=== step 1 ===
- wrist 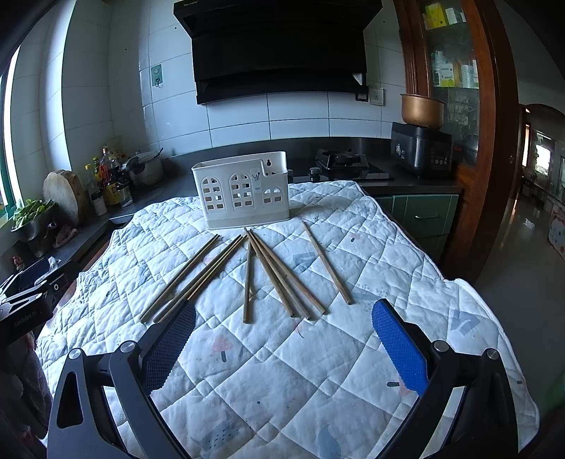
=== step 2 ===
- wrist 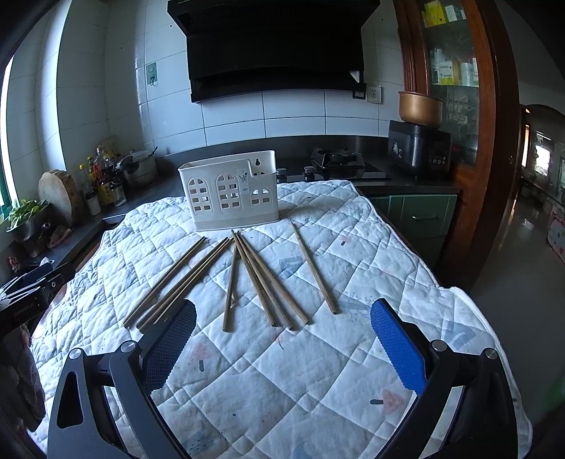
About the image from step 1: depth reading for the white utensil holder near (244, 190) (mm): 430
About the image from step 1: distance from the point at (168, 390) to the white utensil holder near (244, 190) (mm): 373
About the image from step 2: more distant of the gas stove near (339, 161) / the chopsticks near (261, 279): gas stove
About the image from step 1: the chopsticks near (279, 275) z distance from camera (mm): 320
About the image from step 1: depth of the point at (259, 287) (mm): 311
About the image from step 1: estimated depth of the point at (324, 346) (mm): 219
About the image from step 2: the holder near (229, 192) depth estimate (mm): 413
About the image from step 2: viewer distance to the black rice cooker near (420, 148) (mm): 703
